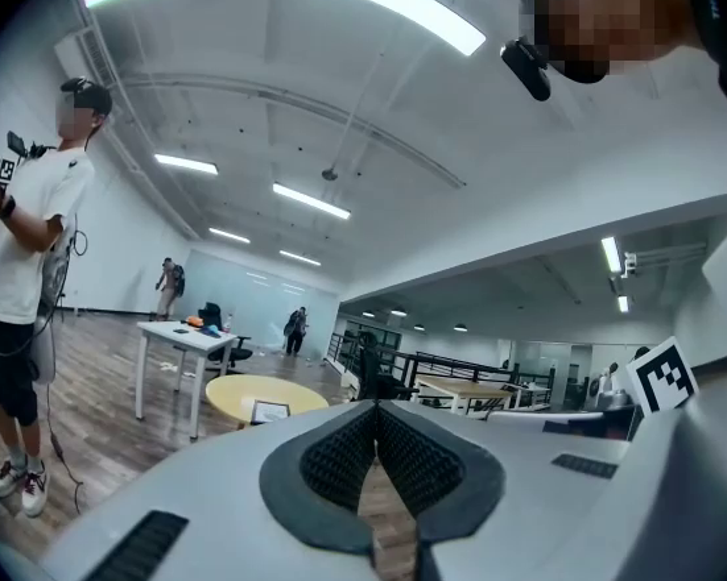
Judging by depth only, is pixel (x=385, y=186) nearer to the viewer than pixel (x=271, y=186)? Yes
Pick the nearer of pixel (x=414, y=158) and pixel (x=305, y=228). Pixel (x=414, y=158)
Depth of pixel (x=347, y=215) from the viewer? 3.06 m
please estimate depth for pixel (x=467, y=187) 2.43 m
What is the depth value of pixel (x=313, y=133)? 2.58 m
